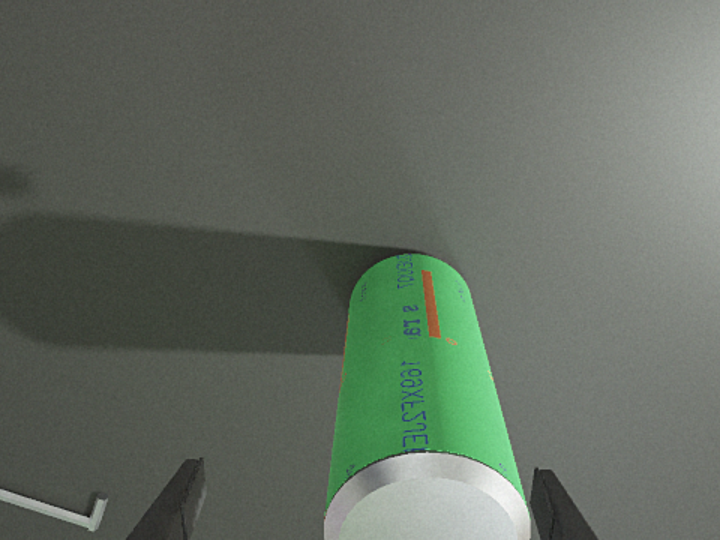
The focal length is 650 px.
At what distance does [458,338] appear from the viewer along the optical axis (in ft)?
0.695

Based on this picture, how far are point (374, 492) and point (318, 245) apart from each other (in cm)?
13.7

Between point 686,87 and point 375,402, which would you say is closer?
point 375,402

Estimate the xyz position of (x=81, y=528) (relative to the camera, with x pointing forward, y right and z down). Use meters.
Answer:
(0.346, -0.147, 0.137)

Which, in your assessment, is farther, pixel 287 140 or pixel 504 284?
pixel 504 284

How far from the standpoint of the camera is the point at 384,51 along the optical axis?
242 mm

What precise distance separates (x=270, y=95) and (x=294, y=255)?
0.221ft

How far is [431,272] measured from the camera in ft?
0.836

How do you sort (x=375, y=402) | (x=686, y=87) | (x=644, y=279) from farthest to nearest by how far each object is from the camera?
(x=644, y=279) → (x=686, y=87) → (x=375, y=402)

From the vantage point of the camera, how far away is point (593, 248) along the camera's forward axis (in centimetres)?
27.1

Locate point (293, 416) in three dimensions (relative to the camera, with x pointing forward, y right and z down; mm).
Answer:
(311, -32, 70)

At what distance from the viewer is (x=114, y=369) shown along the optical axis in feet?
0.998

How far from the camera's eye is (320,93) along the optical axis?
0.819 ft

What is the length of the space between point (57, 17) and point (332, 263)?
0.140 m

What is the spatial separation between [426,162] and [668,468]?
0.644 feet

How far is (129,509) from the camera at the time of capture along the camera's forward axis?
339 millimetres

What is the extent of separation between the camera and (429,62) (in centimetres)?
24.3

